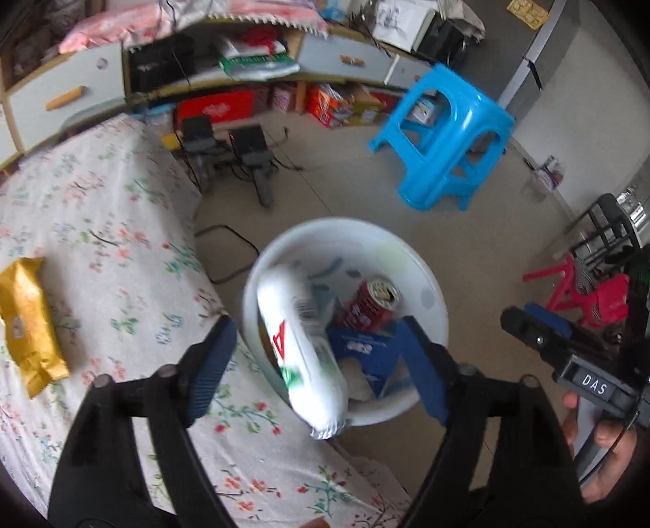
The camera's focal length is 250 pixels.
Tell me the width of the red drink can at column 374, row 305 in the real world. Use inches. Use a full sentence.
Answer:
The real width of the red drink can at column 374, row 305 is roughly 1.8 inches.
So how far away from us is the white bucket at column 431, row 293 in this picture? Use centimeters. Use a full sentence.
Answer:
In this image, the depth of the white bucket at column 431, row 293 is roughly 23.2 centimeters.
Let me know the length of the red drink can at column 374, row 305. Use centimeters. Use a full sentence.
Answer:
In the real world, the longest dimension of the red drink can at column 374, row 305 is about 6.6 centimeters.
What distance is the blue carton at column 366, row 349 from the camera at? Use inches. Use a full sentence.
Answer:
The blue carton at column 366, row 349 has a depth from the camera of 9.4 inches.
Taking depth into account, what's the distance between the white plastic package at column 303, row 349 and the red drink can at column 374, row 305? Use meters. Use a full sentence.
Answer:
The red drink can at column 374, row 305 lies at a distance from the white plastic package at column 303, row 349 of about 0.122 meters.
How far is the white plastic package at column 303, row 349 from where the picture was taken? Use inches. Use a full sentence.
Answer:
The distance between the lens and the white plastic package at column 303, row 349 is 5.8 inches.
